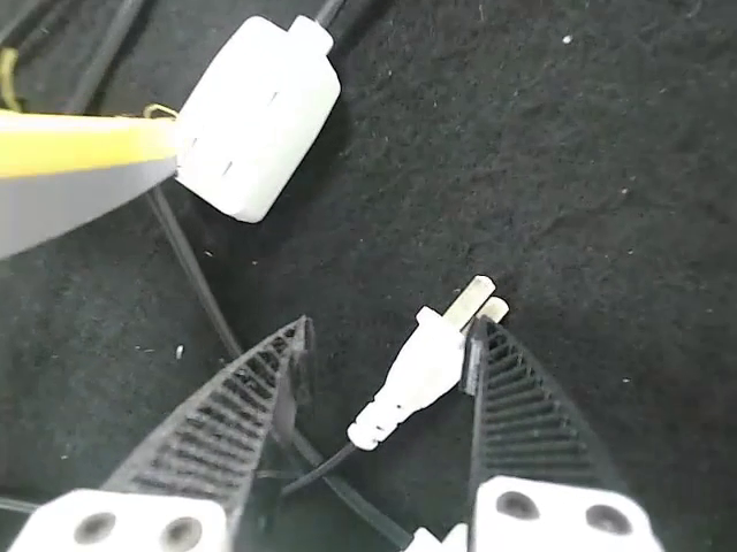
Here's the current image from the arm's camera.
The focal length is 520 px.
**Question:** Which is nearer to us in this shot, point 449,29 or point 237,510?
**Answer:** point 237,510

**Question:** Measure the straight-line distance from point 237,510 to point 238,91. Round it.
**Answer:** 4 in

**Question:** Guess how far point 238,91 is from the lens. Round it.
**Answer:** 5 in

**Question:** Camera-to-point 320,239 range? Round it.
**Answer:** 6 in

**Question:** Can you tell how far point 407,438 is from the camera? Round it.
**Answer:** 6 in

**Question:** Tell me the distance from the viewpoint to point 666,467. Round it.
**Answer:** 5 in

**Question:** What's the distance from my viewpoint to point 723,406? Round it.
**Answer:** 5 in

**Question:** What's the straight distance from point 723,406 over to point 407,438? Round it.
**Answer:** 3 in

